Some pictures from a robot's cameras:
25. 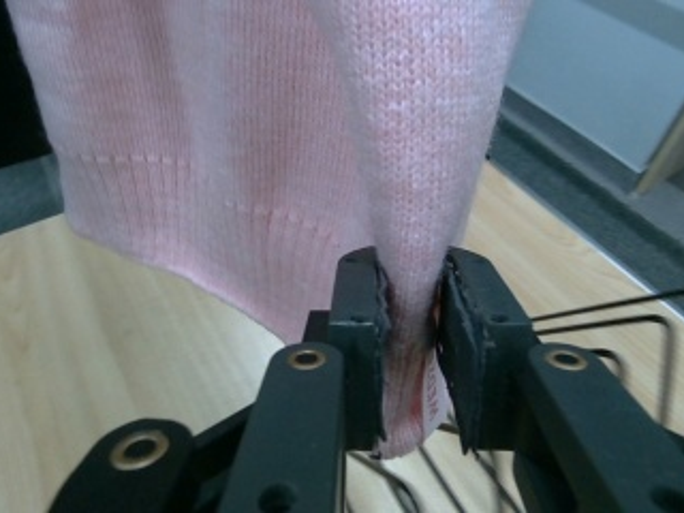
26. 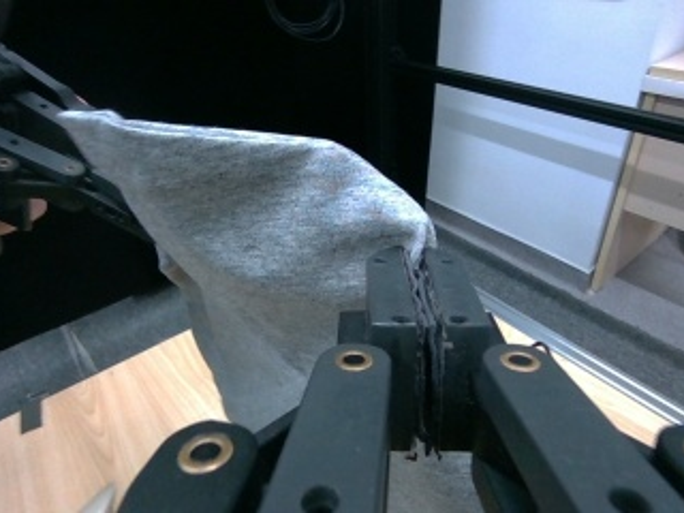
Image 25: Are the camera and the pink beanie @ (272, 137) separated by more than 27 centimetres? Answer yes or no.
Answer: no
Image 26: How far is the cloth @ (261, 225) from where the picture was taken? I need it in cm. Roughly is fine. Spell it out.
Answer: fourteen centimetres
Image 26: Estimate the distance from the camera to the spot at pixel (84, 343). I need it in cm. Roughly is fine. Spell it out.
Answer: one hundred fifty-four centimetres
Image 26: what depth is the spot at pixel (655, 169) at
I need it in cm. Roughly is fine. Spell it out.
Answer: one hundred twenty-three centimetres
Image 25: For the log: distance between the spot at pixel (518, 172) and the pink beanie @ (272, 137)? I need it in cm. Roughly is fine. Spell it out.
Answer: one hundred thirty-nine centimetres
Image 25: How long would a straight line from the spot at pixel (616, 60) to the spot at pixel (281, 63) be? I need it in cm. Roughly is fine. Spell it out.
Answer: one hundred forty-one centimetres
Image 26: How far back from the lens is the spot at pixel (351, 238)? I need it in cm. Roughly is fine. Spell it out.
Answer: thirteen centimetres
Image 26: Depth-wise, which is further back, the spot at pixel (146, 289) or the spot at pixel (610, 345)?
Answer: the spot at pixel (146, 289)
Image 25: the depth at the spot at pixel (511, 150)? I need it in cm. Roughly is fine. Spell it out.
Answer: one hundred forty-six centimetres
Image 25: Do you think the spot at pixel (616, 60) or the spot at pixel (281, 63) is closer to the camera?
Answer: the spot at pixel (281, 63)
